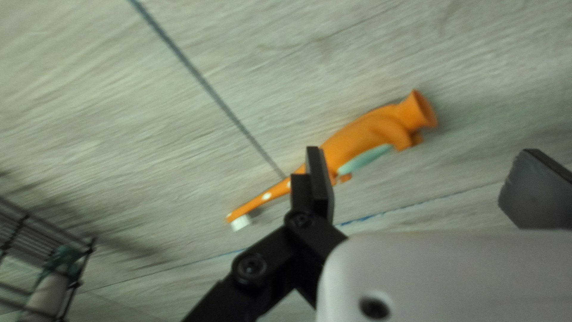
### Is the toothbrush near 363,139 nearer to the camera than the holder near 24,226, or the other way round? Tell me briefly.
The toothbrush, by the look of it.

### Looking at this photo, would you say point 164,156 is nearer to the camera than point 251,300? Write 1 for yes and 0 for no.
0

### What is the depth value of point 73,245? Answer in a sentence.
I'd estimate 0.259 metres.

